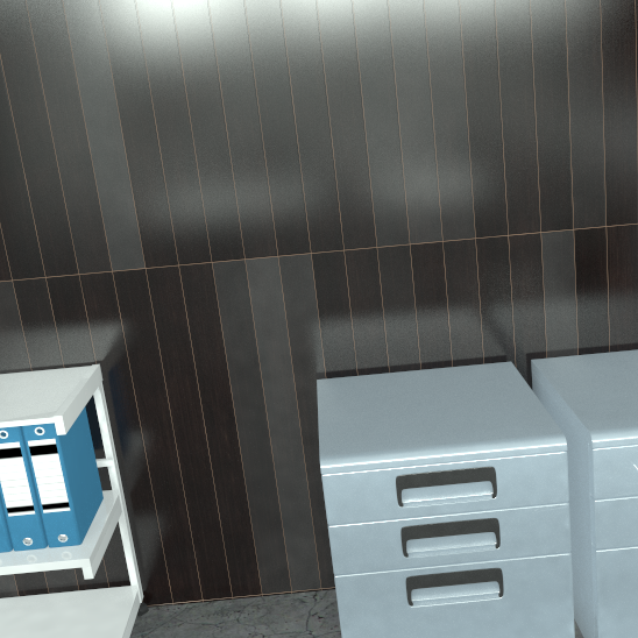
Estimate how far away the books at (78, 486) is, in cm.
230.5
